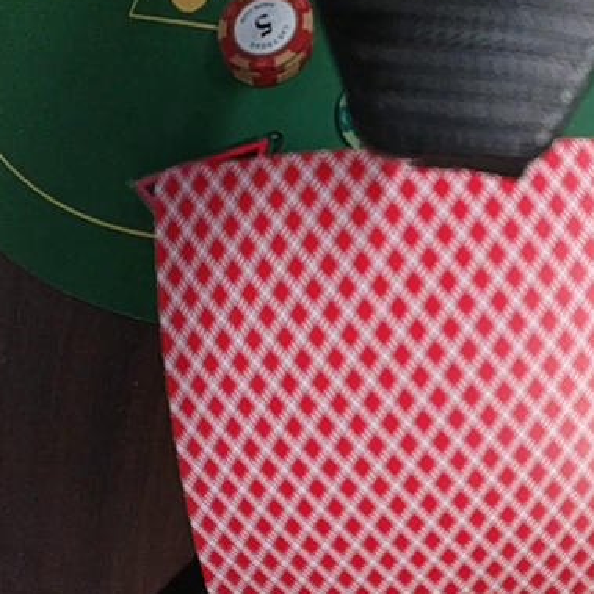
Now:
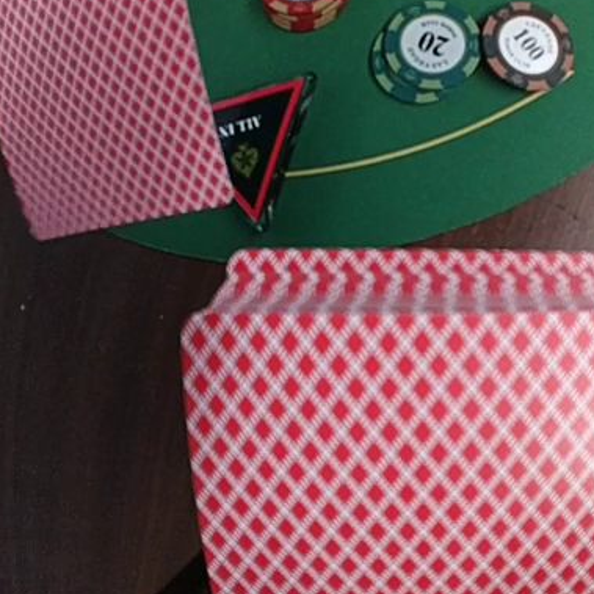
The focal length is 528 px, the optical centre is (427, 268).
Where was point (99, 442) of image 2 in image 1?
[82, 506]
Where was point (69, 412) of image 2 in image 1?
[51, 477]
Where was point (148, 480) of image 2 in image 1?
[133, 542]
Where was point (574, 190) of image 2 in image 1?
hidden
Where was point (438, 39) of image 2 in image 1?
hidden
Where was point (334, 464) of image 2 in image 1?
moved
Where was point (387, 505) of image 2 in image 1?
moved
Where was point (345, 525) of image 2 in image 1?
moved
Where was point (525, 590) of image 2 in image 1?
moved
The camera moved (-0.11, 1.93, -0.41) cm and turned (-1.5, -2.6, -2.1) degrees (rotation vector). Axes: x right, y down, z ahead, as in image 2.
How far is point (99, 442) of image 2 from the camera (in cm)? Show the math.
Same point in image 1: (82, 506)
Lens distortion: too large to triangulate
Estimated depth ≈ 22.1 cm
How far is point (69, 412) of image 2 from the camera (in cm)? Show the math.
Same point in image 1: (51, 477)
Lens distortion: too large to triangulate
Estimated depth ≈ 22.1 cm
